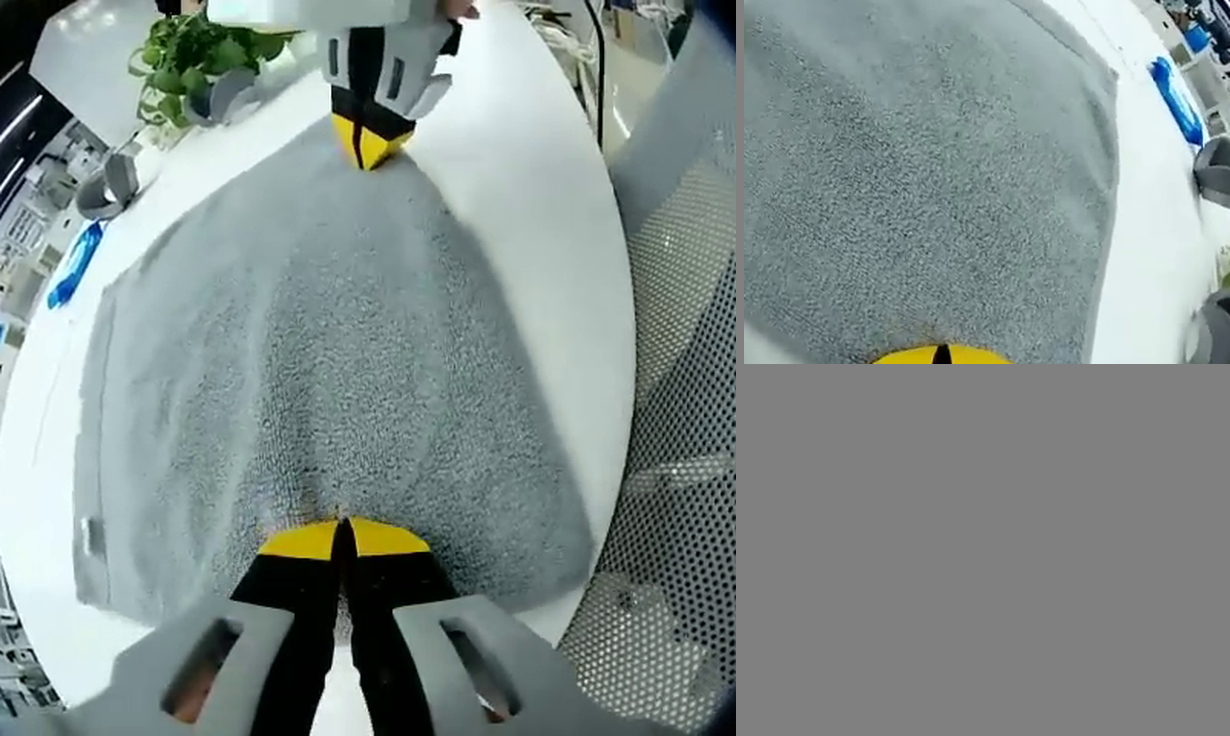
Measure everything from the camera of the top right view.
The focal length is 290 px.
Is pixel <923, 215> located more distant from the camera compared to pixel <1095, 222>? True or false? false
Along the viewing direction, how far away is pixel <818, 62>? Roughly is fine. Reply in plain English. Roughly 126 millimetres from the viewpoint.
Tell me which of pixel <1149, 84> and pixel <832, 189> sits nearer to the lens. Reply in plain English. Looks like pixel <832, 189>.
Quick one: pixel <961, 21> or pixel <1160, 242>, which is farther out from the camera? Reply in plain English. Pixel <1160, 242>.
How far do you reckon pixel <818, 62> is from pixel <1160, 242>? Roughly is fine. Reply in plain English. 331 millimetres
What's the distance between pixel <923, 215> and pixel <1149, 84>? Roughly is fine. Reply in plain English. About 465 millimetres.
